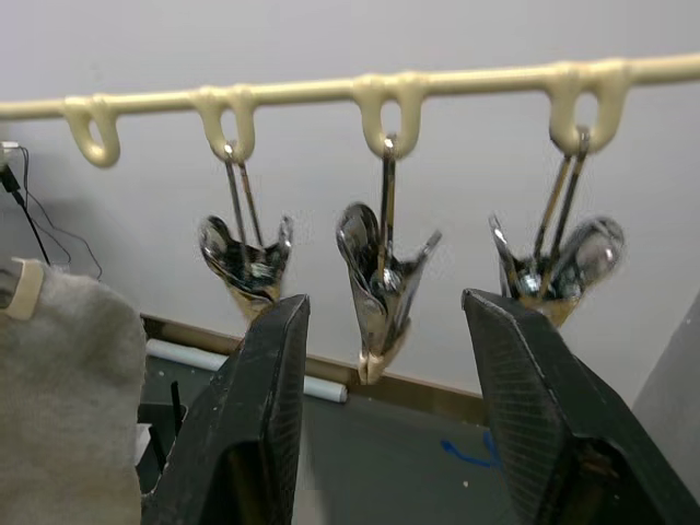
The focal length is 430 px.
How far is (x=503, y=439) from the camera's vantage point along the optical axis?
3.17 inches

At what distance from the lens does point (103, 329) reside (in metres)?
0.205

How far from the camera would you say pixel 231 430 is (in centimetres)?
6.2

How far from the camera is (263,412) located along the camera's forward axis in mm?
64

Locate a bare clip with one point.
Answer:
(378,287)

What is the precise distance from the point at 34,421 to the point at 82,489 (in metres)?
0.040

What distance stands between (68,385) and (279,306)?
0.169 m

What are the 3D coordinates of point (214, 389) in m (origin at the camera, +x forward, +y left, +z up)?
(0.070, 0.022, -0.021)

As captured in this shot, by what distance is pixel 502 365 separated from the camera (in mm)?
83

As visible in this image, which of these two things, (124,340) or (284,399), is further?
(124,340)

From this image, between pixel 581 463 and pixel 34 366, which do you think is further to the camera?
pixel 34 366

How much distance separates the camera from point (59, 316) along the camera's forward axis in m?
0.190

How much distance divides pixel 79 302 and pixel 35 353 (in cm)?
2.7

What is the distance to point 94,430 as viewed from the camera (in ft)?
0.675

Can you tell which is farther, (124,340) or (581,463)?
(124,340)

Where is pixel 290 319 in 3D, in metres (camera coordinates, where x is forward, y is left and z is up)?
(0.083, 0.012, -0.011)

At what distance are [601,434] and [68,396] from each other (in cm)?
22.2

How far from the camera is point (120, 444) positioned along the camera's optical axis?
21.4 centimetres
